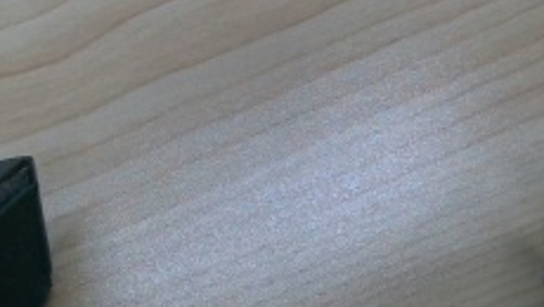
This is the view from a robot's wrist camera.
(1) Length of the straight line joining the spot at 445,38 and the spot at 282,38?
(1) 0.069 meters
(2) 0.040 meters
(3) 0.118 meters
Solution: 2
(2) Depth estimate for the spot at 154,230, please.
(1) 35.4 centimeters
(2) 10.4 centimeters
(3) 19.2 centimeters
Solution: 2
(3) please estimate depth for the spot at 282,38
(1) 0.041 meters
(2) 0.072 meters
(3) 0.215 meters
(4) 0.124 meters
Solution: 4
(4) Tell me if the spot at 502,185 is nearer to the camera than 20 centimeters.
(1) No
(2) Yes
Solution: 2
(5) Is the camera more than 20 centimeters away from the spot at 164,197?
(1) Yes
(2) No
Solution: 2
